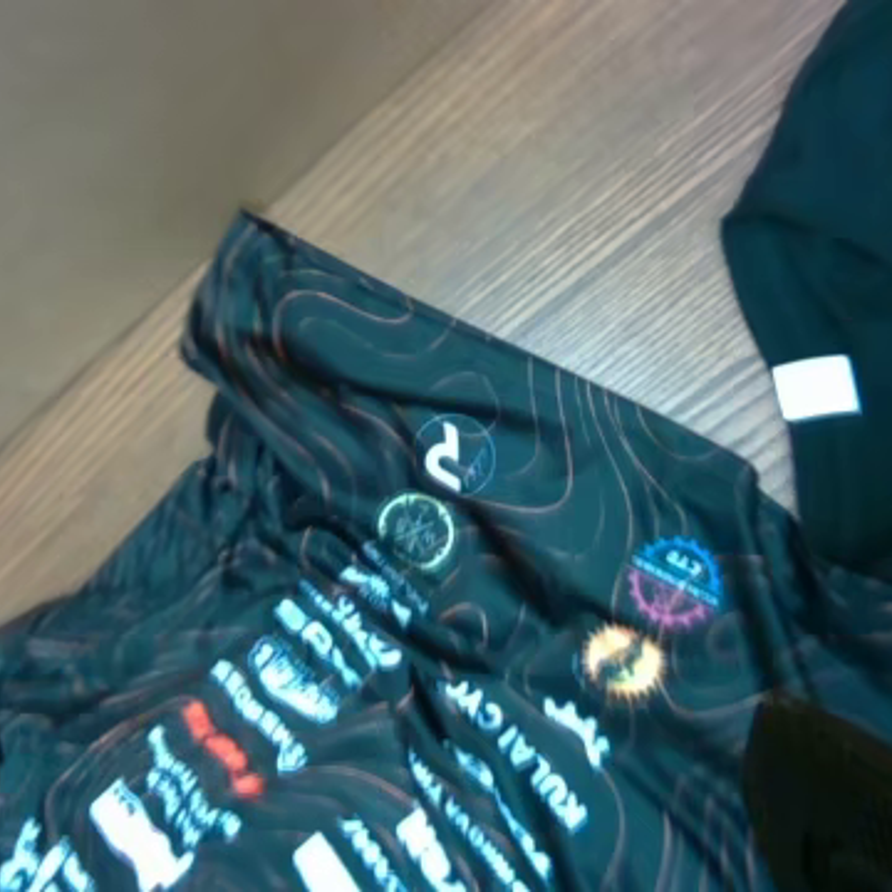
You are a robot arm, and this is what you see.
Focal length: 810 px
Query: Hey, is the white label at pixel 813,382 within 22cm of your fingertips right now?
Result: No
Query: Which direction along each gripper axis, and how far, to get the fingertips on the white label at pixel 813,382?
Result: Right by 20.9cm, down by 6.0cm and forward by 28.7cm
